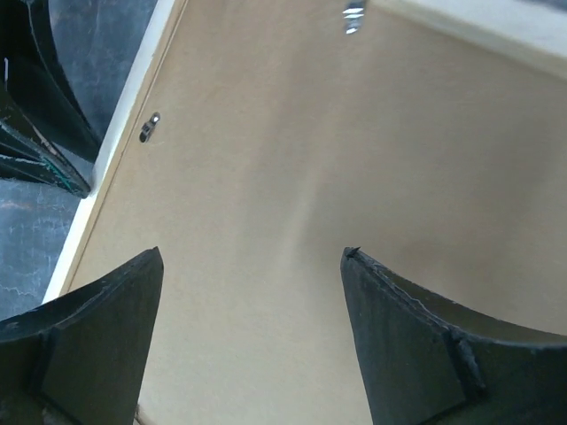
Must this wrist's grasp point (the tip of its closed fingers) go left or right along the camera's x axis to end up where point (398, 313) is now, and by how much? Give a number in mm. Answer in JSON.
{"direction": "right", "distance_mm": 40}

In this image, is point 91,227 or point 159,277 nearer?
point 159,277

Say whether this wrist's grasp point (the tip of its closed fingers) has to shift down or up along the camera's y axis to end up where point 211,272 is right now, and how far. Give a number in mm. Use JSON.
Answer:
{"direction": "down", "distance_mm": 21}

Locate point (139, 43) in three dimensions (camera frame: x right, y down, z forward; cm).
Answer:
(-10.4, -12.2, 26.9)

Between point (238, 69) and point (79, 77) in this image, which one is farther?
point (79, 77)

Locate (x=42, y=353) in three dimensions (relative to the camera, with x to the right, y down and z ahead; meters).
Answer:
(-0.042, 0.025, 0.063)

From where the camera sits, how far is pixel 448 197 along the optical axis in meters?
0.185

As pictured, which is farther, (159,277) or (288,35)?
(288,35)

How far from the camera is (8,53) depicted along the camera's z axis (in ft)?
0.731

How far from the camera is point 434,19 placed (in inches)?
7.18

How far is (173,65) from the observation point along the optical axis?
0.799ft

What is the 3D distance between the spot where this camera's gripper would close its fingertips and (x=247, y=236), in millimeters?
83

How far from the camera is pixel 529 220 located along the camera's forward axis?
171 millimetres

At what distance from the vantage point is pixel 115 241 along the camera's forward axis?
0.273m

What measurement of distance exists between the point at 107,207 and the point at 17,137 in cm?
7.8

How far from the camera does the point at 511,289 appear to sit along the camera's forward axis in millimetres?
175

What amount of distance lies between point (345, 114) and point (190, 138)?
9.9cm

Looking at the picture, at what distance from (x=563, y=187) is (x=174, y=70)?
21.7 centimetres

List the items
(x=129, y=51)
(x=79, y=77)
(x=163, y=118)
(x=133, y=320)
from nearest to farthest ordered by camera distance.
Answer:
(x=133, y=320), (x=163, y=118), (x=129, y=51), (x=79, y=77)

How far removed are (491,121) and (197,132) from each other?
159mm

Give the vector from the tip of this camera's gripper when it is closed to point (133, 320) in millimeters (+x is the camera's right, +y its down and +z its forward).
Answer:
(-32, 15, -38)

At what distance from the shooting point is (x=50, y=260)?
1.071ft

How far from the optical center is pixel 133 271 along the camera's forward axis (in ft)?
0.368

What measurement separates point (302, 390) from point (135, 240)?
0.149m

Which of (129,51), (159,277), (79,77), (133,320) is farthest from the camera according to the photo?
(79,77)

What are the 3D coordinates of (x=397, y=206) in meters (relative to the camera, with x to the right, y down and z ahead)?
(0.056, -0.003, 0.194)
